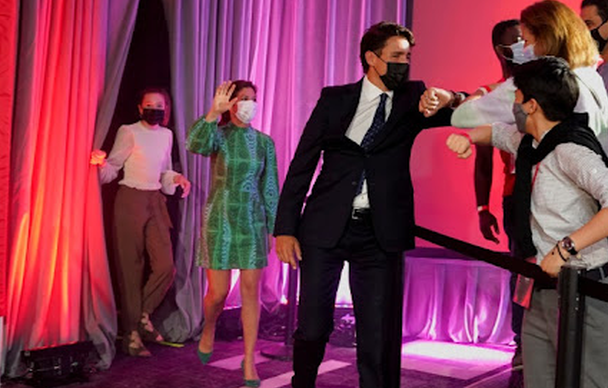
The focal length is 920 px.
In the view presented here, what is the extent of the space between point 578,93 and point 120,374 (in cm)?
344

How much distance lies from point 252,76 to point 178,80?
78 centimetres

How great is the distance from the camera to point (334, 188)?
357cm

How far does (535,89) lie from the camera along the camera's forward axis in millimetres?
2566

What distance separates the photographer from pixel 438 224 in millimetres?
6324

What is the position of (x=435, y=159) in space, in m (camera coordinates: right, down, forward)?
(0.91, -0.24, 6.33)

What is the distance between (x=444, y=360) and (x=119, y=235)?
7.10 feet

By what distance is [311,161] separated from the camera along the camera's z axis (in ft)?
12.2

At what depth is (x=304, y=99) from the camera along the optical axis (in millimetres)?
6612

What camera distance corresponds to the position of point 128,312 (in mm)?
5754

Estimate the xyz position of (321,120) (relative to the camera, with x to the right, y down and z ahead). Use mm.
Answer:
(68, -288, 3645)

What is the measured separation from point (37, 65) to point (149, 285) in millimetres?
1590

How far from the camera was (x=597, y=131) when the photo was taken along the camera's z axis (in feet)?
9.60

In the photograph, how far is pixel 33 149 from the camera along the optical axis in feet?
16.7

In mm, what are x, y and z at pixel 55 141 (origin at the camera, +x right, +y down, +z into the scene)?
(-1374, -297, 5281)

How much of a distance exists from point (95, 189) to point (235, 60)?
151 cm

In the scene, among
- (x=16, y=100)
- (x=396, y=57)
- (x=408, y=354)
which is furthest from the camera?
(x=408, y=354)

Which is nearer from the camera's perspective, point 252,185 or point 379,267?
point 379,267

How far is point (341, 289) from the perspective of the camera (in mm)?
6638

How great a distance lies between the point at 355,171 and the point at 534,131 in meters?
1.01

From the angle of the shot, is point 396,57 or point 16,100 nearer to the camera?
point 396,57

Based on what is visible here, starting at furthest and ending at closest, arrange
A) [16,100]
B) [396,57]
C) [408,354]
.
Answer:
[408,354] > [16,100] > [396,57]
